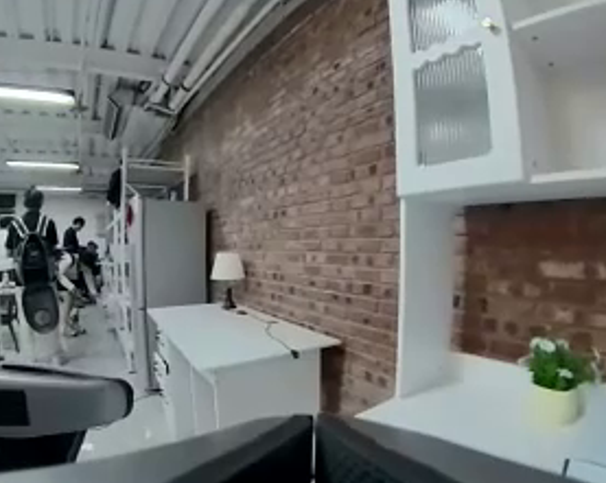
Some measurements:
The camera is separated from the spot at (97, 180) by 4.78 m.
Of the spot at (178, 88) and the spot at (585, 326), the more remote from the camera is the spot at (178, 88).
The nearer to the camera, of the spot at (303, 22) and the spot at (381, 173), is the spot at (381, 173).
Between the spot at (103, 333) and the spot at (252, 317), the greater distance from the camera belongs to the spot at (103, 333).
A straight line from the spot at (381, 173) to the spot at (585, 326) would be 0.84 m long.
